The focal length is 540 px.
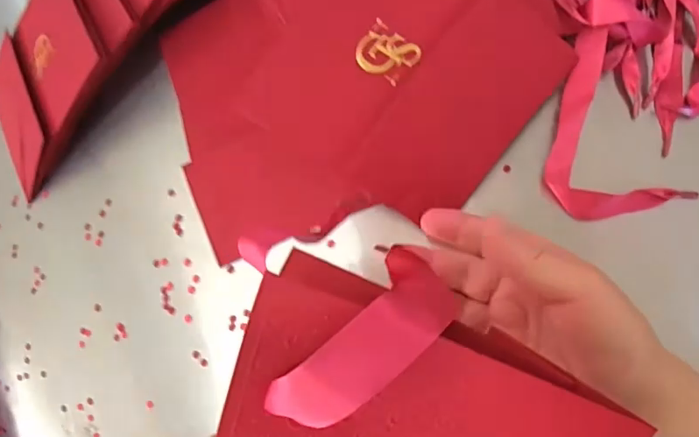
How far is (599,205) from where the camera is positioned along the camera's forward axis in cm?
29.4

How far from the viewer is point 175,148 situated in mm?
358

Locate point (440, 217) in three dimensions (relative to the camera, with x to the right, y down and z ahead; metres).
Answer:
(0.049, -0.001, 0.288)

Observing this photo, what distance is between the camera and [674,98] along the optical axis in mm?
293

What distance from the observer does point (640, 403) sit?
0.205 m

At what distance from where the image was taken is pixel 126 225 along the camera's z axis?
0.357 meters

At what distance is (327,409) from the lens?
5.66 inches

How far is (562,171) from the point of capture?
0.300 meters

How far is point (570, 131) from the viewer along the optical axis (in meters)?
0.300

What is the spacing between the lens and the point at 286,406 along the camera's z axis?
0.145m
